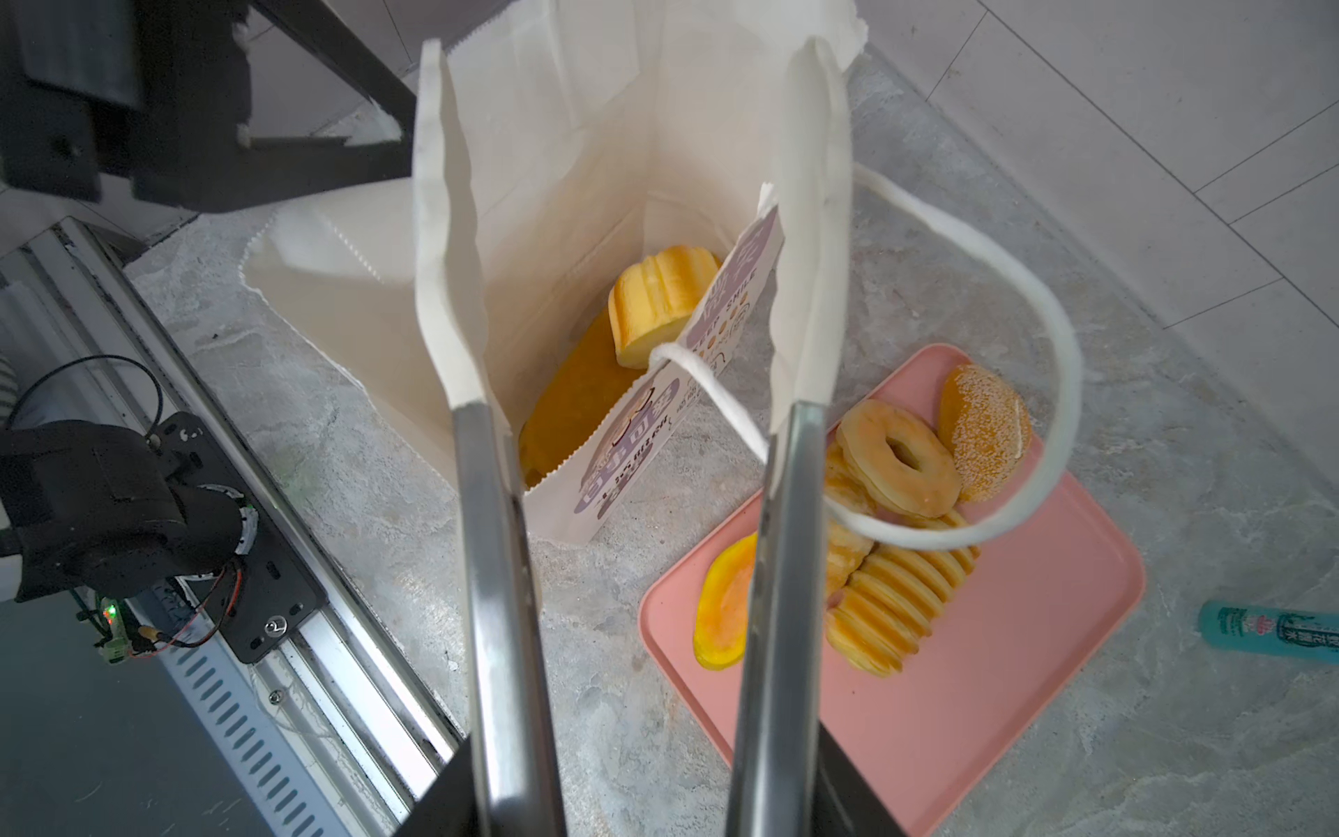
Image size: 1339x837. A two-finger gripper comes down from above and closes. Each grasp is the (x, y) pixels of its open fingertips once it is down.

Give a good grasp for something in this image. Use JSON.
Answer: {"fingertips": [[948, 347], [949, 249]]}

